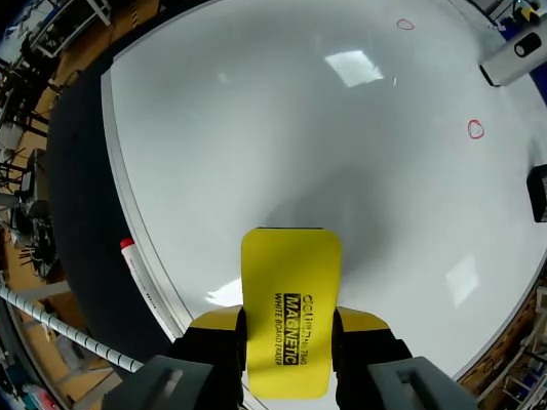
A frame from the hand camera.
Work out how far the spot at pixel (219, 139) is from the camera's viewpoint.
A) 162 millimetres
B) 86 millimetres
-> A)
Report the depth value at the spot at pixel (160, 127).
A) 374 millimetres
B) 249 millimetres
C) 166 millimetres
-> C)
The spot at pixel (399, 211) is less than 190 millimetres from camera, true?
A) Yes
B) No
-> A)
